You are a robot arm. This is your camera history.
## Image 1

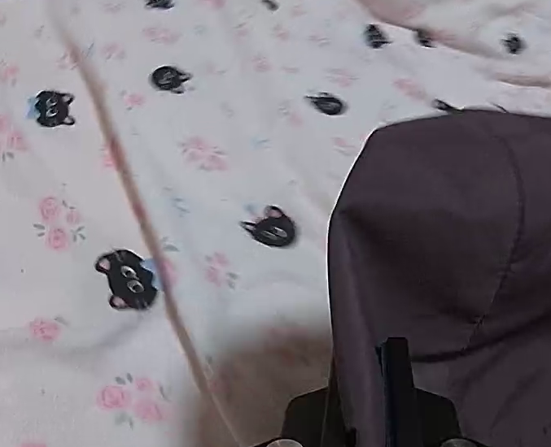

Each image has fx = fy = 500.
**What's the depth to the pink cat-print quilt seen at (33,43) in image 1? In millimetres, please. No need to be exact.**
295

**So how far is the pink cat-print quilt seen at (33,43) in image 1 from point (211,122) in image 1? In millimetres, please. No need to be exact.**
139

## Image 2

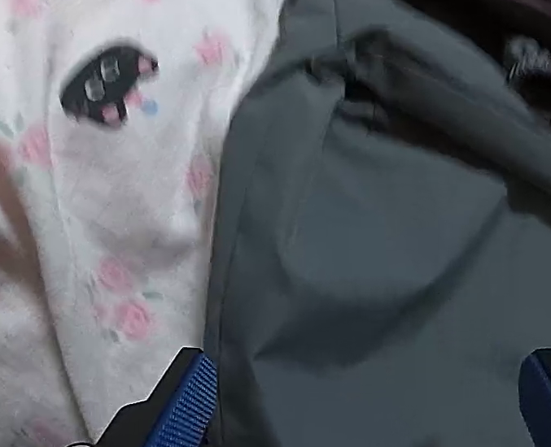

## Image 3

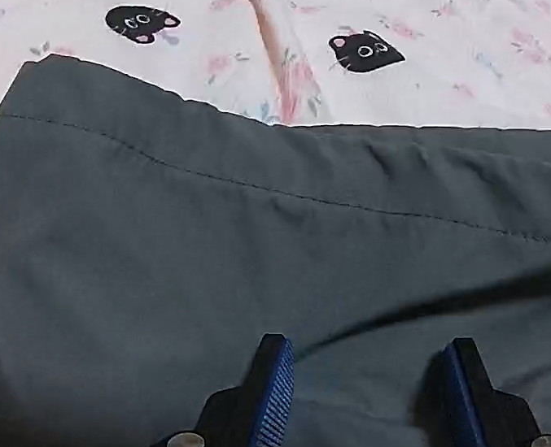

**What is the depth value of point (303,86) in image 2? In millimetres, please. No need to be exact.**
140

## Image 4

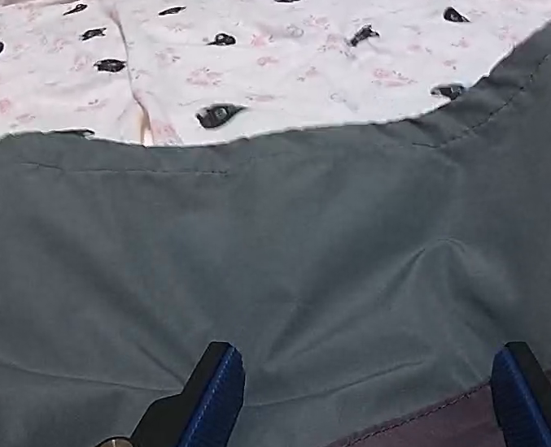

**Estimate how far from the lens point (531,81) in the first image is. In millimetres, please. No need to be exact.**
575

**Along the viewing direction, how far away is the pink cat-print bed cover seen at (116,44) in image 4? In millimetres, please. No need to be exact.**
404

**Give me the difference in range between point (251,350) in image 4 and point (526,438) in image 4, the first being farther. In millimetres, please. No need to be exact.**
45

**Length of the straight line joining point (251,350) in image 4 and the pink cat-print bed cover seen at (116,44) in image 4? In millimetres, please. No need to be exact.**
364

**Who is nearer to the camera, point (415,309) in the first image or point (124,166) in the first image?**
point (415,309) in the first image

